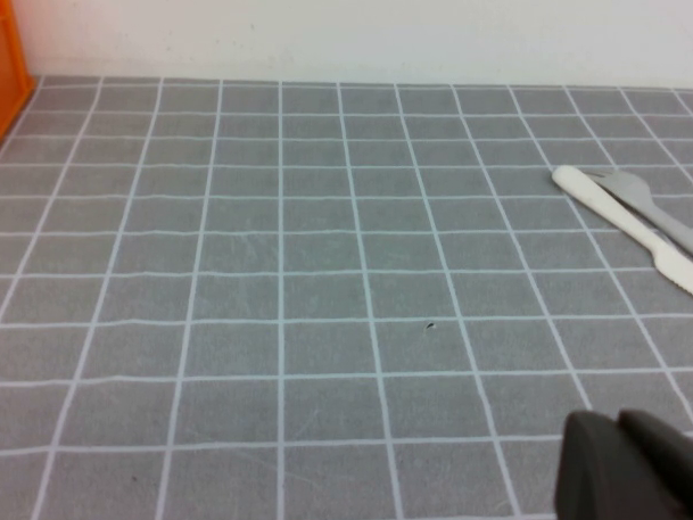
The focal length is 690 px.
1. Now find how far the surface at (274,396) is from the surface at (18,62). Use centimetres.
Estimated: 39.2 centimetres.
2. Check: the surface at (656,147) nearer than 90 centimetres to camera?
Yep
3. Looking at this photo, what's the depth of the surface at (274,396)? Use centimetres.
36.5 centimetres from the camera.
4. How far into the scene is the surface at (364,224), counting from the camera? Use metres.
0.487 metres, roughly.
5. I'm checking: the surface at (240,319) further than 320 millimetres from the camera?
Yep
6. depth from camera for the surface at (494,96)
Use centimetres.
65.1 centimetres, roughly.
